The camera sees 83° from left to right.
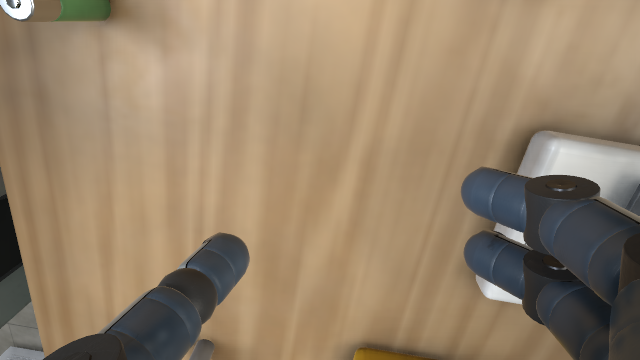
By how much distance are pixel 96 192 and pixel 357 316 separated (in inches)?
7.36

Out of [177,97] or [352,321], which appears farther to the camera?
[352,321]

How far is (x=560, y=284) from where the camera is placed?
9.2 centimetres

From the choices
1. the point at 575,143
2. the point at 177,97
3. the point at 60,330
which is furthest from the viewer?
the point at 60,330

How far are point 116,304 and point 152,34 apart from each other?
191 mm

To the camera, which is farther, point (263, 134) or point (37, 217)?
point (37, 217)

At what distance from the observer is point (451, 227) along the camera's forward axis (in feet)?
0.707

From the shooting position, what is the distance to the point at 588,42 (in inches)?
6.71

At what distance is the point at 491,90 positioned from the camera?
18.2 cm

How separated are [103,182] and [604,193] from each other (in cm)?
27.5

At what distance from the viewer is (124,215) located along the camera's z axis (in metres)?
0.229

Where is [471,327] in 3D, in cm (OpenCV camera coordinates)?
(10.3, 10.0, 24.5)

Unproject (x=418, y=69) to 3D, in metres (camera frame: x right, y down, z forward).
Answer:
(0.049, -0.055, 0.181)

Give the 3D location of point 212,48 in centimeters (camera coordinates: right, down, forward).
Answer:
(-5.5, -6.7, 18.4)

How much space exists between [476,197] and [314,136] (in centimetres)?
10.8

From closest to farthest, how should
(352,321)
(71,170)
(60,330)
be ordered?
1. (71,170)
2. (352,321)
3. (60,330)

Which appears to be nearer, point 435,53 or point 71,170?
point 435,53

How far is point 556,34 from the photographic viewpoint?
17.0 cm

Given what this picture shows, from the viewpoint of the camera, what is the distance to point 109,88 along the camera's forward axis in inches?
7.73

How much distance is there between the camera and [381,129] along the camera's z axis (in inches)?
7.66

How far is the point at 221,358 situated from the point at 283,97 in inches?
8.10

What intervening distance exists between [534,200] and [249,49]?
0.147 meters

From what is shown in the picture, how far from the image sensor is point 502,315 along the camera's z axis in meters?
0.239
